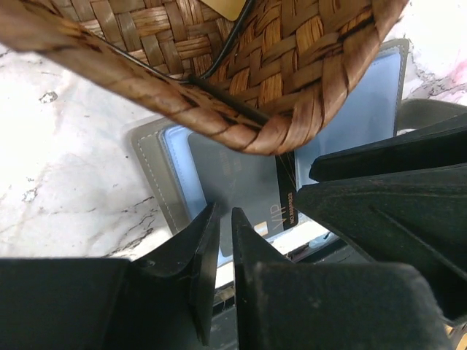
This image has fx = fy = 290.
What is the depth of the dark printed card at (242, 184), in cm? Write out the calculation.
Actual size ≈ 5.3 cm
Edge pixels: (204, 196), (294, 169)
Apparent size = √((294 - 204)² + (196 - 169)²) = 94 px
Distance from the camera = focal length × actual size / apparent size = 290 × 5.3 / 94 = 16.4 cm
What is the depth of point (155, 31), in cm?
11.0
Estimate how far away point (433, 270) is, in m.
0.119
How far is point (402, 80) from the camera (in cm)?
17.0
